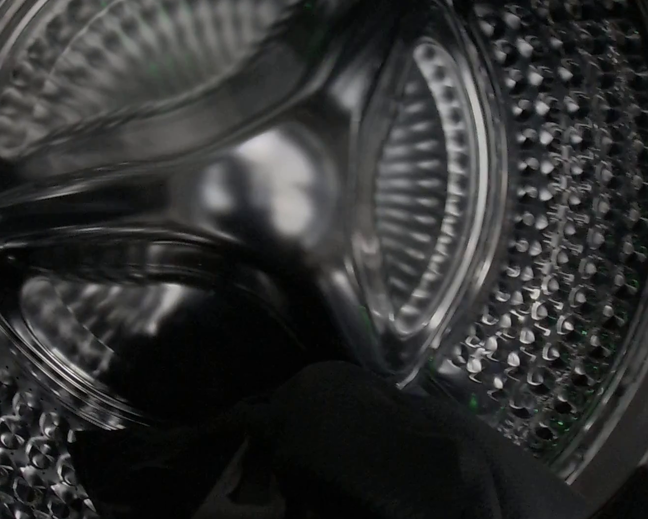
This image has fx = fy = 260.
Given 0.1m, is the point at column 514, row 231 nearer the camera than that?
No.
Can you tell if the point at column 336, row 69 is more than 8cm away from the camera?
Yes.
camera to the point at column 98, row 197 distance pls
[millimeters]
110mm.
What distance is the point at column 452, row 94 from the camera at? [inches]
9.3in.
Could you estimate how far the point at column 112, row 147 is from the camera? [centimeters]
10.8cm.
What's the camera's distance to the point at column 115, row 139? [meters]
0.108m.
